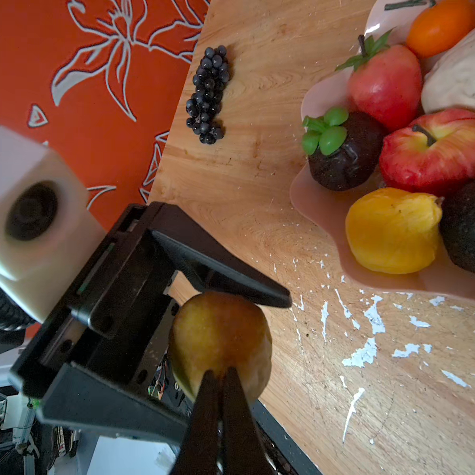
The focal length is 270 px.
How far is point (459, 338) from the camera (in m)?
0.202
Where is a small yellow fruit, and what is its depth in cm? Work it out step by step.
Pixel: (393, 228)
Edges: (385, 273), (399, 189)
Span in pixels = √((399 − 385)² + (273 − 189)²) = 85 px
Actual span ≈ 5.4 cm
Depth = focal length × actual span ÷ span in pixels = 270 × 5.4 ÷ 85 = 17.2 cm
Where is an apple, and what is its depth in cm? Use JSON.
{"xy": [438, 151], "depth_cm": 17.4}
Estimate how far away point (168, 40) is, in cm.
65.2
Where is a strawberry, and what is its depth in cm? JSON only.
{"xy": [385, 82], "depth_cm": 20.7}
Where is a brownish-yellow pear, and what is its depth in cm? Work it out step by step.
Pixel: (220, 333)
Edges: (168, 343), (272, 351)
Span in pixels = √((272 − 168)² + (351 − 343)²) = 104 px
Actual span ≈ 4.7 cm
Depth = focal length × actual span ÷ span in pixels = 270 × 4.7 ÷ 104 = 12.2 cm
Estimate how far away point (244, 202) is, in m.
0.410
